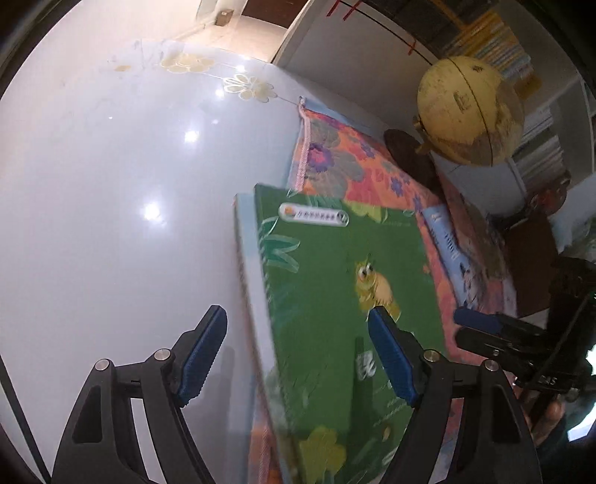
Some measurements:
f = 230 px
- Where along the depth axis is the surface at column 358, row 145, counting from the camera in millimetres? No need to be exact.
- Estimated at 282 mm.
- Where along the depth axis is the surface at column 106, row 325, counting from the camera in millimetres? No need to be exact.
- Estimated at 104 mm.
- Where along the depth axis is the surface at column 366, row 72, counting from the camera in millimetres? No need to be exact.
- Estimated at 304 mm.
